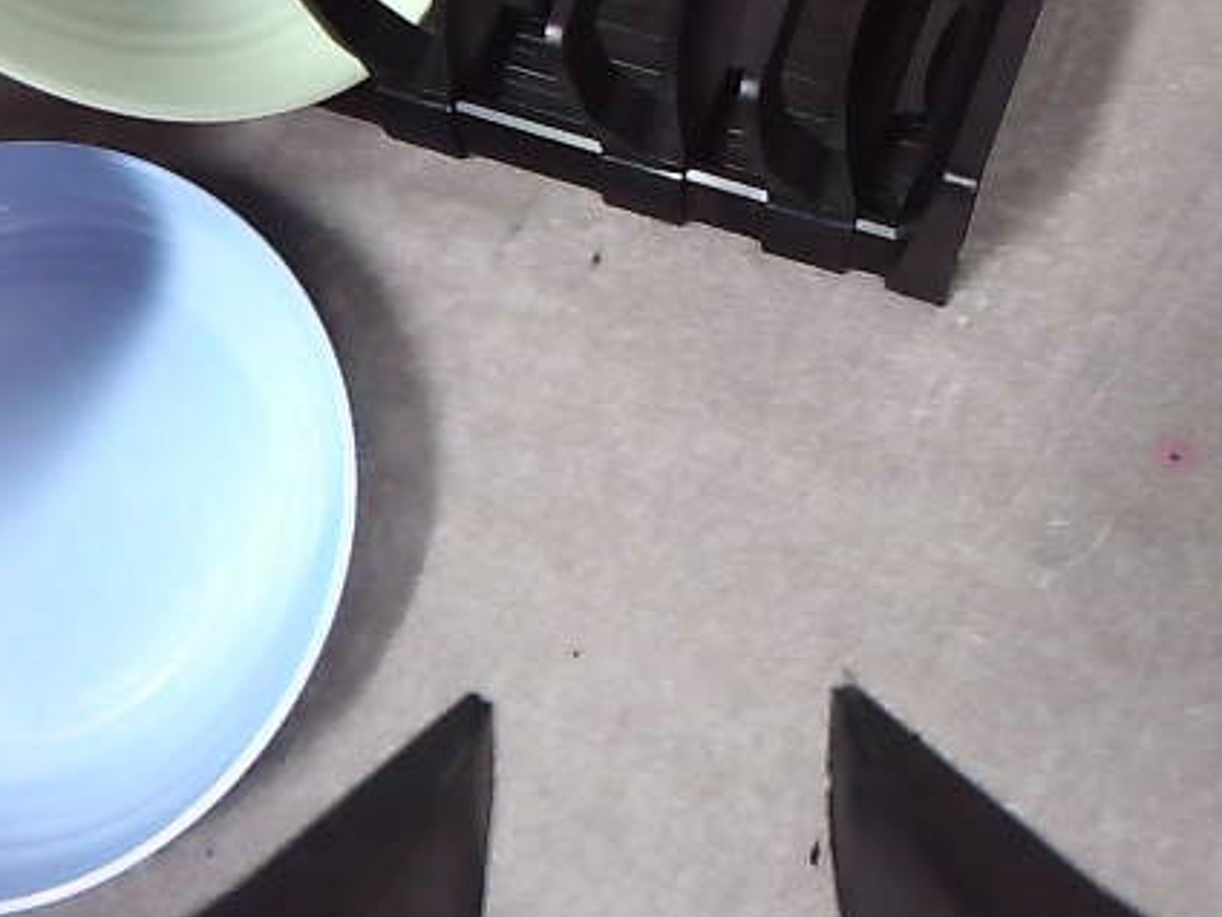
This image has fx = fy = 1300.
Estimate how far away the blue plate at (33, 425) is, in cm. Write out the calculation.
True span ~ 19.7 cm
Edge pixels: (31, 145), (31, 904)
Span in the image = 904 - 145 = 759 px
Distance = focal length * true span / span in the image = 1300 * 19.7 / 759 = 33.7 cm
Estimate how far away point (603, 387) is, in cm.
35.4
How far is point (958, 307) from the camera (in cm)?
34.6
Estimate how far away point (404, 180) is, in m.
0.374
